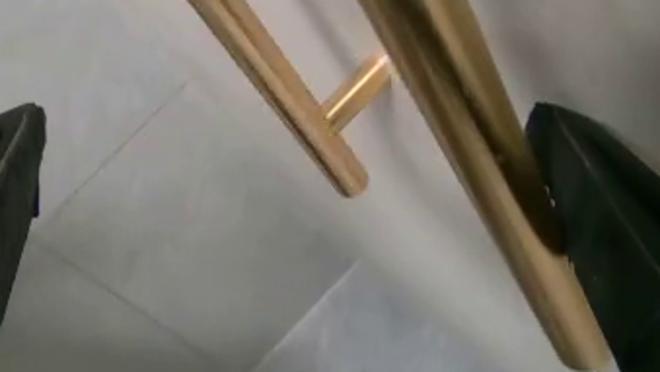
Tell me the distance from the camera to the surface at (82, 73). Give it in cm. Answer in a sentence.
The estimated depth of the surface at (82, 73) from the camera is 52.4 centimetres.
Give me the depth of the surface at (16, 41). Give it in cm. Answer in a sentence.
Judging by eye, the surface at (16, 41) is 48.0 centimetres from the camera.
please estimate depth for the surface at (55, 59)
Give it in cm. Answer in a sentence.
The range from the camera to the surface at (55, 59) is 50.5 centimetres.
